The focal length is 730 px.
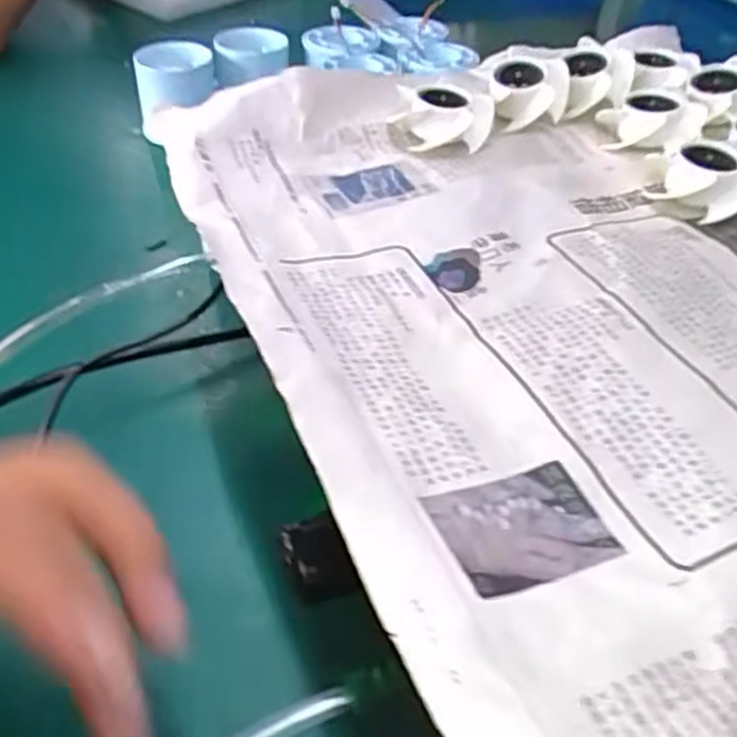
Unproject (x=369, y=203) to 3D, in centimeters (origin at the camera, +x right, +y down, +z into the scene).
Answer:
(0.1, -6.5, 28.6)

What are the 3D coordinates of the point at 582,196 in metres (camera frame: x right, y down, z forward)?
(0.086, -0.069, 0.292)

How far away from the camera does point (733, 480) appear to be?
18.4cm

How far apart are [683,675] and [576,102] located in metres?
0.27

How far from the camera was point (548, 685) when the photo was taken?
142 mm

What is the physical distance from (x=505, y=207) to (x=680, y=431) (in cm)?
12.3

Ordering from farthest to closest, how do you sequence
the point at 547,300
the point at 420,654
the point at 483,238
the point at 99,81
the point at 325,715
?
the point at 99,81, the point at 483,238, the point at 547,300, the point at 325,715, the point at 420,654

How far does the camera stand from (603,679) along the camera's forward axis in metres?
0.14

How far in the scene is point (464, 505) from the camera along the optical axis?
0.17 m

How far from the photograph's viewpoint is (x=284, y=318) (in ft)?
0.70

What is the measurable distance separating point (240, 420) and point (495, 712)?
0.21 meters

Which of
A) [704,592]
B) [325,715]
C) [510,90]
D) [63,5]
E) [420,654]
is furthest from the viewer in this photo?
[63,5]

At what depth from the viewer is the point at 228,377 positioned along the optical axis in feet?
1.12

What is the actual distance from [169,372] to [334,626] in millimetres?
156

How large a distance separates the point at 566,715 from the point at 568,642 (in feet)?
0.05

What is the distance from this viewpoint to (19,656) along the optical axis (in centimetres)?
23.3

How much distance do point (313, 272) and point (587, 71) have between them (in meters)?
0.19

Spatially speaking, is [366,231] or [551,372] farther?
[366,231]

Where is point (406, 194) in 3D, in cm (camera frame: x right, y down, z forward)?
(1.5, -6.9, 28.9)

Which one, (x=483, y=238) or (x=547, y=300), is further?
(x=483, y=238)

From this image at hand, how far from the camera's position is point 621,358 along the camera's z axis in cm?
21.6

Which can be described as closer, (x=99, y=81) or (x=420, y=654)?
(x=420, y=654)

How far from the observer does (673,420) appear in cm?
19.8
